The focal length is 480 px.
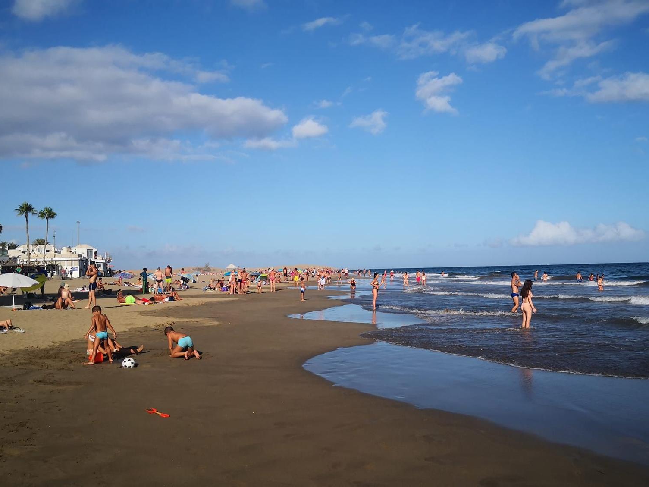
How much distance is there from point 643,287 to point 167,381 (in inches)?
1837

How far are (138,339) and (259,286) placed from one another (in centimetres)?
2430

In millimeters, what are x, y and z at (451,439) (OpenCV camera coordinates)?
(1591, 2454, 5912)

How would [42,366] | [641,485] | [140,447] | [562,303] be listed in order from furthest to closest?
[562,303] → [42,366] → [140,447] → [641,485]

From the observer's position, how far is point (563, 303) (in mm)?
26794

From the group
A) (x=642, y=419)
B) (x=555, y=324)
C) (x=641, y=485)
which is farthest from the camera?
(x=555, y=324)

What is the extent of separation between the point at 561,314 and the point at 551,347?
9090mm

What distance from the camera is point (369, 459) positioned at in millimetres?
5271

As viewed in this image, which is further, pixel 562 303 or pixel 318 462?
pixel 562 303

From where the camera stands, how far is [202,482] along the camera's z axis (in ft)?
15.3

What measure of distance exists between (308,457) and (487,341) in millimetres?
9760

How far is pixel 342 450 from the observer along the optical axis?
218 inches

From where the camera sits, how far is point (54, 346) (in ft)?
39.5

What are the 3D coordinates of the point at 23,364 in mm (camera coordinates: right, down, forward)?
(-6005, 2423, 9696)

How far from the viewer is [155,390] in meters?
8.09

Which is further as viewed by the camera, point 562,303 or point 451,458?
point 562,303

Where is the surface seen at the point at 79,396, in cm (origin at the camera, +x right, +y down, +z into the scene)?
(-382, 239, 755)

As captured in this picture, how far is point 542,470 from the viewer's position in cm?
501

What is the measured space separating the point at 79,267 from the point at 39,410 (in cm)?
7188

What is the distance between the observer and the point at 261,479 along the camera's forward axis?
474 cm

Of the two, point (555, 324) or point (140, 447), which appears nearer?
point (140, 447)

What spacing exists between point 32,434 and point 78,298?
2467 centimetres

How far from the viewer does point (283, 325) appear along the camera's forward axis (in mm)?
17664
